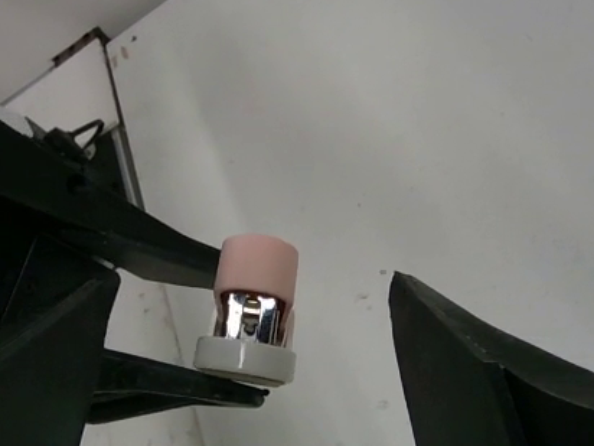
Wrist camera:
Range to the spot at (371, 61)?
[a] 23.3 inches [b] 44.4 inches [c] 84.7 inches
[a]

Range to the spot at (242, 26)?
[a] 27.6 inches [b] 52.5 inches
[a]

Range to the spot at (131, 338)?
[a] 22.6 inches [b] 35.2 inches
[a]

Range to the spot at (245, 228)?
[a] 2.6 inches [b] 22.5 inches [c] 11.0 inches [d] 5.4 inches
[b]

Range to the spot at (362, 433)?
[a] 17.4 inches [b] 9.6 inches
[a]

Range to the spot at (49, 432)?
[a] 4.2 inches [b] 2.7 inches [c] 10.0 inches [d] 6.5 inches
[a]

